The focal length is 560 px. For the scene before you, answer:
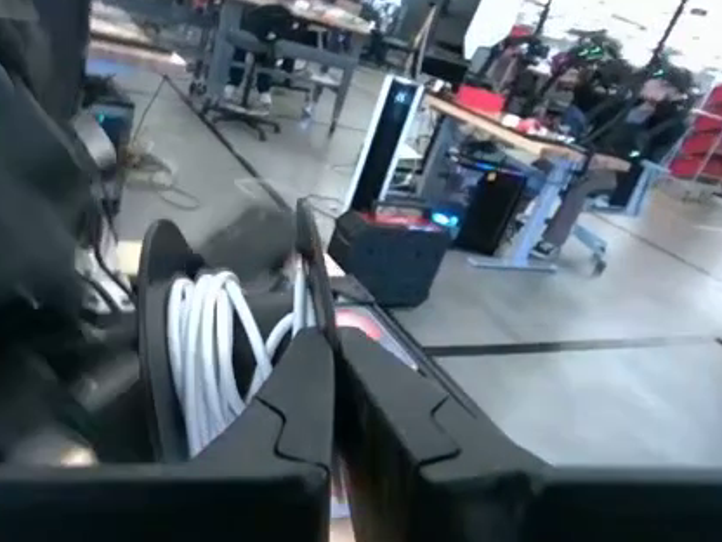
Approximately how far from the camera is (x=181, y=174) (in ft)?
10.922

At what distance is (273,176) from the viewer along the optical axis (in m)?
3.800

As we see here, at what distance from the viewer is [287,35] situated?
482.8 centimetres

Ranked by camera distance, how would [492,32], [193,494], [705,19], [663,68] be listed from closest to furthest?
1. [193,494]
2. [663,68]
3. [492,32]
4. [705,19]

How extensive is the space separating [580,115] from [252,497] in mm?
3838

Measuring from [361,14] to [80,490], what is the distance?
5566mm

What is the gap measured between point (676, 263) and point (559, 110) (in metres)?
1.991

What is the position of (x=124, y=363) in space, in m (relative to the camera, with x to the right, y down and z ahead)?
(-0.063, 0.025, 0.141)

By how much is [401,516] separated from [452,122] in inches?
150.81

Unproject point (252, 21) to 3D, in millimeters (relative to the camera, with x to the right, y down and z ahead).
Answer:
(-937, -2145, 4636)

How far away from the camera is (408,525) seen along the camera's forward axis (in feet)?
0.212

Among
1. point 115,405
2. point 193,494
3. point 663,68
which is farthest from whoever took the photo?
point 663,68

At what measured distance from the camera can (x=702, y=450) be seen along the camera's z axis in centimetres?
235.2

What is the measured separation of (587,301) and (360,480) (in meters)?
3.667

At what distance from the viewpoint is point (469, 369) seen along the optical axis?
236.9 centimetres

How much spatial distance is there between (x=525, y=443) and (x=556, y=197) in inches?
77.85

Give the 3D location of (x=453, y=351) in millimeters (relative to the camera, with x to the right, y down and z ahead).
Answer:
(380, 339, 2443)

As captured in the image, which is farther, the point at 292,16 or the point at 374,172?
the point at 292,16

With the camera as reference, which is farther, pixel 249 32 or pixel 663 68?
pixel 249 32

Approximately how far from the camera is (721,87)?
5.390 meters

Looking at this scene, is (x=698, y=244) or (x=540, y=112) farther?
(x=698, y=244)

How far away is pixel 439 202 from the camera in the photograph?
12.173ft

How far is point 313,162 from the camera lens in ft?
14.388
